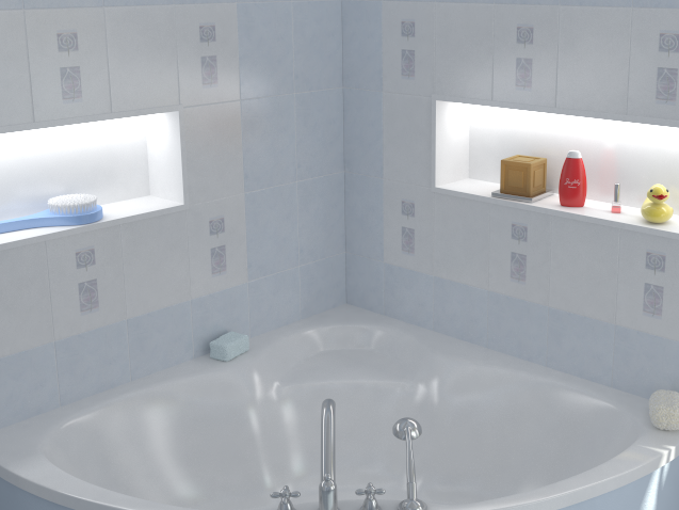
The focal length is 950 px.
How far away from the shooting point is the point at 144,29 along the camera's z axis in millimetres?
2985

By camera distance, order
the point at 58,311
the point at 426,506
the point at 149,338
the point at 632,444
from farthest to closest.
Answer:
1. the point at 149,338
2. the point at 58,311
3. the point at 632,444
4. the point at 426,506

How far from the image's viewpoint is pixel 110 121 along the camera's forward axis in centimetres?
319

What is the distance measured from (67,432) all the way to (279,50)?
1.47m

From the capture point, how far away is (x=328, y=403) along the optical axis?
2.56 metres

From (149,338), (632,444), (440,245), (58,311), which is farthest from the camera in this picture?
(440,245)

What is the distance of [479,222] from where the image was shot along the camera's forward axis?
331 centimetres

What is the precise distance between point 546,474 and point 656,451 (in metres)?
0.52

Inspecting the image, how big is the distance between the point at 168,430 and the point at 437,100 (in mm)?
1447

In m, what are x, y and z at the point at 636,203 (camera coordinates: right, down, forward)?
(0.98, -0.17, 3.06)

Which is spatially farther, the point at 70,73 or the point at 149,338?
the point at 149,338

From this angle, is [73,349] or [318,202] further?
[318,202]

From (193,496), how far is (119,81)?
136cm

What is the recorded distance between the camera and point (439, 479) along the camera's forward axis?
10.7 feet

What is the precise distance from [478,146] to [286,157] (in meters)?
0.71

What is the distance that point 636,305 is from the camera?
2930 mm

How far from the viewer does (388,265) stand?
12.1 feet

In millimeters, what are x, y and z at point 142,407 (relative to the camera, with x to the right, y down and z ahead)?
(-636, 490, 3158)

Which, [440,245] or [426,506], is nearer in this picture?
[426,506]

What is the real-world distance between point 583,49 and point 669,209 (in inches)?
22.1

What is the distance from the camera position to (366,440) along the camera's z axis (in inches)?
133

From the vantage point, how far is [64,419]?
2981 mm

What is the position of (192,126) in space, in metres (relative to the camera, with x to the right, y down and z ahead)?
(-0.49, -0.43, 3.19)
